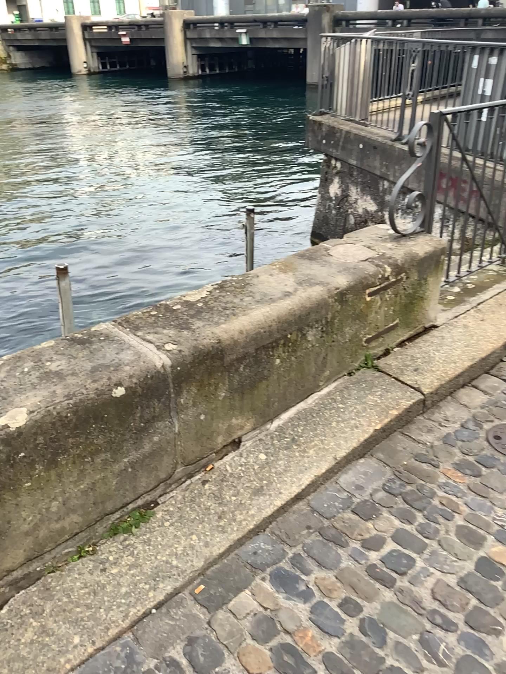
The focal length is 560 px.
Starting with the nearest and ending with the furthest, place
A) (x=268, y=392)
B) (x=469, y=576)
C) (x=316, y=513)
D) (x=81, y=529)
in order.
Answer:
(x=469, y=576) → (x=81, y=529) → (x=316, y=513) → (x=268, y=392)

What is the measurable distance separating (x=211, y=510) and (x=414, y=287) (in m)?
1.38

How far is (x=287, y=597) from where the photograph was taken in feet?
5.52

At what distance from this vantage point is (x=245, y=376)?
6.84 feet

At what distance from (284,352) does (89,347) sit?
76cm

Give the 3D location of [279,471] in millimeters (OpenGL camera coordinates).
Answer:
(103, -533, -2111)

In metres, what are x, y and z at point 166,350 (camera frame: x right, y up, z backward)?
(-0.29, -0.07, -1.87)

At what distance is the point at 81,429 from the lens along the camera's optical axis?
169 centimetres

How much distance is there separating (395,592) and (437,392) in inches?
39.3

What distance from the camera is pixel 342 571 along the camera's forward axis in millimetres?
1758

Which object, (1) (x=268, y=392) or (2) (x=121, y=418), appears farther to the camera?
(1) (x=268, y=392)

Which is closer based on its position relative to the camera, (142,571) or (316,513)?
(142,571)

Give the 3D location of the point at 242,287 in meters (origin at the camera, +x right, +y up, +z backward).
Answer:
(-0.04, 0.18, -2.32)

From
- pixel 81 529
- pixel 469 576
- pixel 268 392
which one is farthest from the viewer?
pixel 268 392

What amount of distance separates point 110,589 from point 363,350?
4.81 feet

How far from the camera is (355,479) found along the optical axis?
6.96ft

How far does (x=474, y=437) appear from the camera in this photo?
2297 millimetres

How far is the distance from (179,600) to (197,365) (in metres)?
0.73

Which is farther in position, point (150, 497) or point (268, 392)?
point (268, 392)

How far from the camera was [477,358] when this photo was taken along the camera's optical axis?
266 centimetres

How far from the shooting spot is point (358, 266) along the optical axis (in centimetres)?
256

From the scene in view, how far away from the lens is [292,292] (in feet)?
7.50

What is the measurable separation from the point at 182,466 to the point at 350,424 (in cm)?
71
